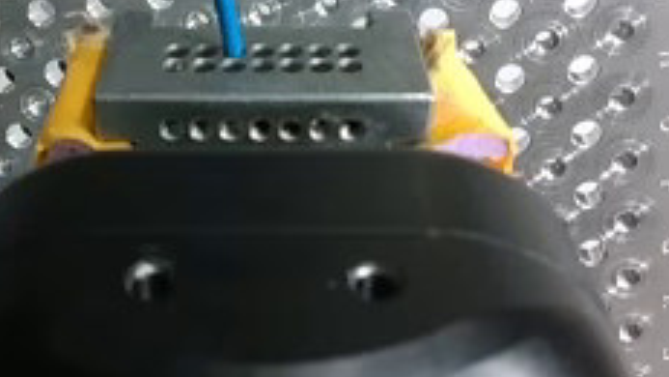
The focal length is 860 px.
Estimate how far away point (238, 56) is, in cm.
12.9
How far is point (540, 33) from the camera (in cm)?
25.0
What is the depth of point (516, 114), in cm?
26.0
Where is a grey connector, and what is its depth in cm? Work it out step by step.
Location: (264, 76)
Edge pixels: (97, 81), (427, 81)
Span in the image = 427 − 97 = 330 px
Actual span ≈ 4.7 cm
Depth = focal length × actual span / span in the image = 860 × 4.7 / 330 = 12.2 cm
